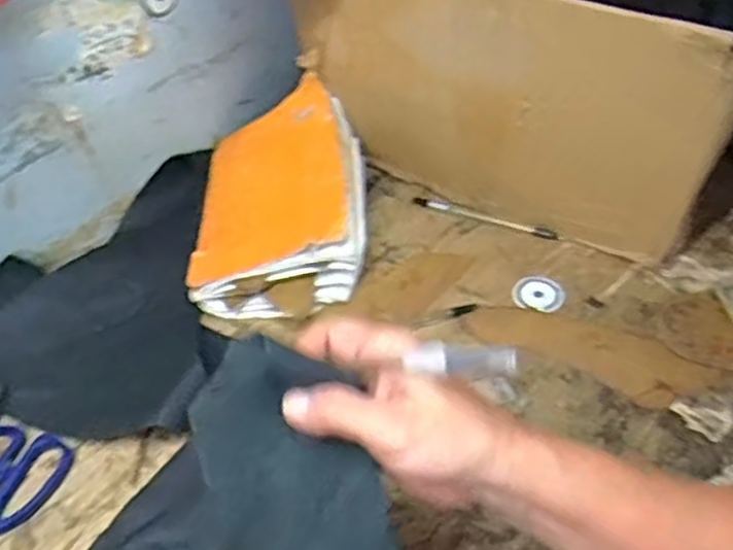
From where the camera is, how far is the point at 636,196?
2.037 ft

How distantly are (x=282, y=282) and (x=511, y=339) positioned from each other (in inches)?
7.41

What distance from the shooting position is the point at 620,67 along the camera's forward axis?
21.03 inches

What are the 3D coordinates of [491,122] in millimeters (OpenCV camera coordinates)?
(100, -122, 622)

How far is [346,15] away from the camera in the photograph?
0.624m

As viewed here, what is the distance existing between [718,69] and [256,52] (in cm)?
42.6

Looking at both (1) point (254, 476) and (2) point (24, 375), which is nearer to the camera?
(1) point (254, 476)

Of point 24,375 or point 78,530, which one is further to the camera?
point 24,375

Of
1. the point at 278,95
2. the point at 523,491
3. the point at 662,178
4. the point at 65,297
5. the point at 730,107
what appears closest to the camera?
the point at 523,491

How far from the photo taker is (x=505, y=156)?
2.114 ft

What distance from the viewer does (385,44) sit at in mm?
619

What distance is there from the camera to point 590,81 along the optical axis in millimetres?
556

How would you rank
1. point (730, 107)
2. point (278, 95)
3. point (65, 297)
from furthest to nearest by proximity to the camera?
point (278, 95) > point (65, 297) > point (730, 107)

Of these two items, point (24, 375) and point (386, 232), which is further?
point (386, 232)

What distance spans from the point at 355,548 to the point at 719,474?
11.72 inches

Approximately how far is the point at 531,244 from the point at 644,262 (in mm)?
95

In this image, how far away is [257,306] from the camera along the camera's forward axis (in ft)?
2.100

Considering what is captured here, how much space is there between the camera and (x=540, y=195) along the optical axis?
66.0 cm

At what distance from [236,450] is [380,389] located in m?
0.074

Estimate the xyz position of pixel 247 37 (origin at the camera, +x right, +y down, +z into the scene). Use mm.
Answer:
(-113, -225, 741)

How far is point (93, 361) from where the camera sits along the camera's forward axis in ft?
2.086

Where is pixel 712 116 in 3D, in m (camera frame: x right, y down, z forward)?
(0.240, -0.110, 0.542)

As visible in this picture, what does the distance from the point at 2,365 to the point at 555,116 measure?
47.6 cm
